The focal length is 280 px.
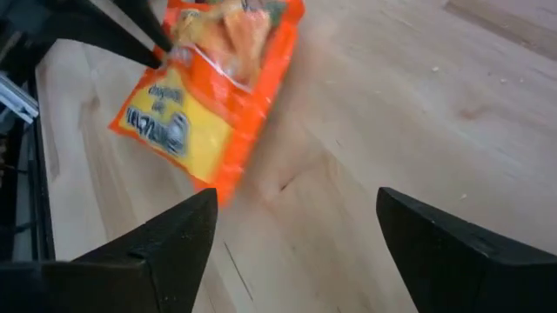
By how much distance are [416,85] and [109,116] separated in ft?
0.836

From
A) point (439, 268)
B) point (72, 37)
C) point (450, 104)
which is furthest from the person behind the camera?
point (72, 37)

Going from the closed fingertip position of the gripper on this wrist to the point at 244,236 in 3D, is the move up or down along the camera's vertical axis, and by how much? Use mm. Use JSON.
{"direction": "down", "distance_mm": 25}

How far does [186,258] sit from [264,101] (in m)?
0.094

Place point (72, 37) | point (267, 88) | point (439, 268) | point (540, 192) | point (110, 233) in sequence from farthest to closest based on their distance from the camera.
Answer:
point (110, 233) → point (72, 37) → point (267, 88) → point (540, 192) → point (439, 268)

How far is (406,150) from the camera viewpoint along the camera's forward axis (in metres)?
0.128

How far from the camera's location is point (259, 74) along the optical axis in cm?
15.3

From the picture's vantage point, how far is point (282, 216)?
5.83 inches

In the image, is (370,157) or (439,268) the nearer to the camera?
(439,268)

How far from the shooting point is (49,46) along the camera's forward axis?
40.3cm

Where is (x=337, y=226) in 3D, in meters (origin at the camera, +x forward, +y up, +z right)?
(0.133, -0.033, 0.028)

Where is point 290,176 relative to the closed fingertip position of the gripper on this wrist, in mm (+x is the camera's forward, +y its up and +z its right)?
(43, 7, -3)

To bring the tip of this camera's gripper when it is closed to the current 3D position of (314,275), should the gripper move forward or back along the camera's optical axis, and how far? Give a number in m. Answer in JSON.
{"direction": "forward", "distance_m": 0.023}

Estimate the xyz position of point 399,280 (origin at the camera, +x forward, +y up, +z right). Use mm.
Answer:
(115, -51, 50)

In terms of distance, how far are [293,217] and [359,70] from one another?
0.276 feet

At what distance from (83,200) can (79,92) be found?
0.136 m

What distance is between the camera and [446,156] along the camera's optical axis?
11.9 cm

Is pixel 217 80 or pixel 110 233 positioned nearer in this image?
pixel 217 80

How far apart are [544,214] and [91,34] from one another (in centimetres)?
25.3

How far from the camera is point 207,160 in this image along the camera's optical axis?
5.98 inches

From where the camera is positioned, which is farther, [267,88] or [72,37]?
[72,37]

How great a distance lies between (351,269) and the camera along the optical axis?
0.409 ft

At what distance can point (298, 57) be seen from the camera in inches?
6.78

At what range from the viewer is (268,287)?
0.141 meters

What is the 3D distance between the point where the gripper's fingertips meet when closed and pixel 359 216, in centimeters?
3.5

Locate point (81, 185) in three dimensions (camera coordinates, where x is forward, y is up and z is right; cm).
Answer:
(25.1, -2.7, -17.3)

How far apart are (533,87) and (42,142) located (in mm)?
419
